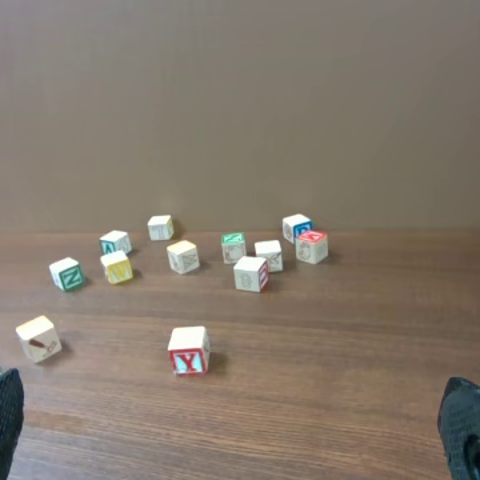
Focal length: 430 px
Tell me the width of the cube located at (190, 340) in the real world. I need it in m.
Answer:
The cube located at (190, 340): about 0.036 m.
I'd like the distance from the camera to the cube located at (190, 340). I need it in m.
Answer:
Somewhere near 0.381 m.
